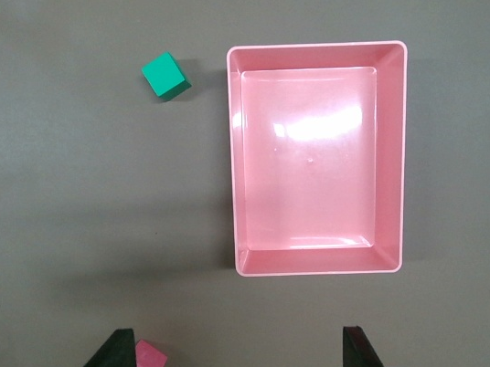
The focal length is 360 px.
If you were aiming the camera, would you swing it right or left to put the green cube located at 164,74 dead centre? left
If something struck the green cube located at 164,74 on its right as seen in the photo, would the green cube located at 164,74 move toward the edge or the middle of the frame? the edge
